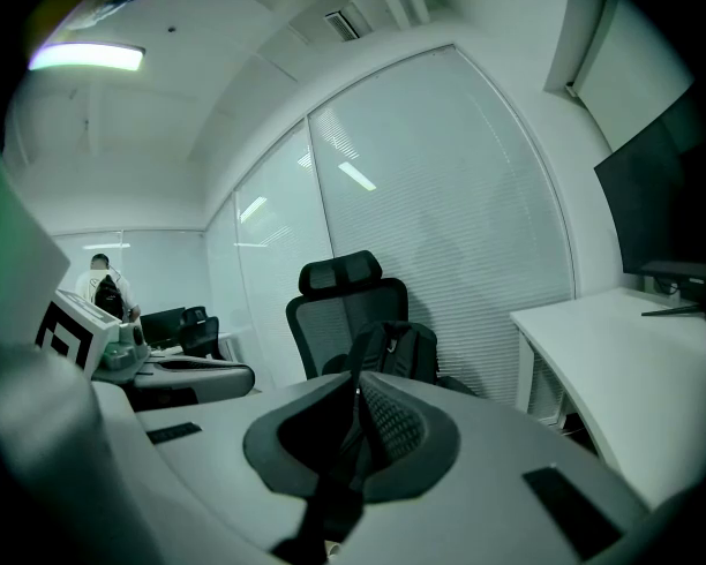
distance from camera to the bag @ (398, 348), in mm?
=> That's 556 millimetres.
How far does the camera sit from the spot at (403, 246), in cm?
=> 84.6 centimetres from the camera.
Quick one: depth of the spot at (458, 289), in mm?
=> 735 millimetres.
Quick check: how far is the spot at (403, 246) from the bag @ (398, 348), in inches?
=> Roughly 20.1 inches.
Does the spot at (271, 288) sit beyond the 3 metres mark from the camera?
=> Nope
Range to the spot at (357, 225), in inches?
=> That's 37.8 inches.
